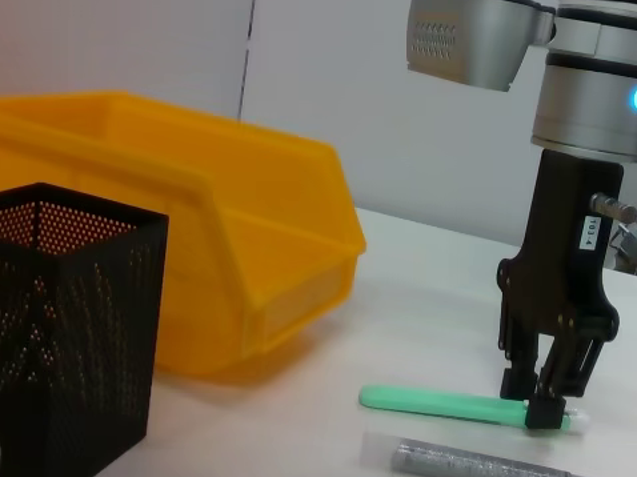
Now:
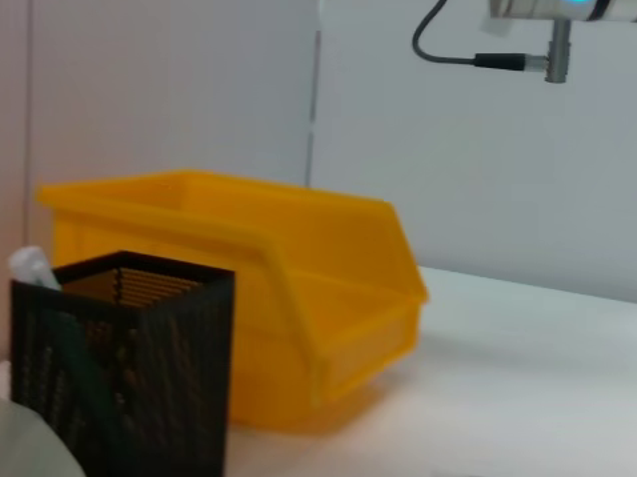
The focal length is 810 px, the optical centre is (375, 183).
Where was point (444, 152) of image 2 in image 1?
[385, 92]
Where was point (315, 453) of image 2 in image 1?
[243, 405]
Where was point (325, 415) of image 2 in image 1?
[254, 363]
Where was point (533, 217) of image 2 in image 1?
[470, 165]
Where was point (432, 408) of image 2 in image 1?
[364, 360]
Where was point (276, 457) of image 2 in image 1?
[201, 409]
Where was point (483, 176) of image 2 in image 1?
[423, 119]
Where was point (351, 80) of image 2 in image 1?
[293, 8]
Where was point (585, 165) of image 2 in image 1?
[527, 116]
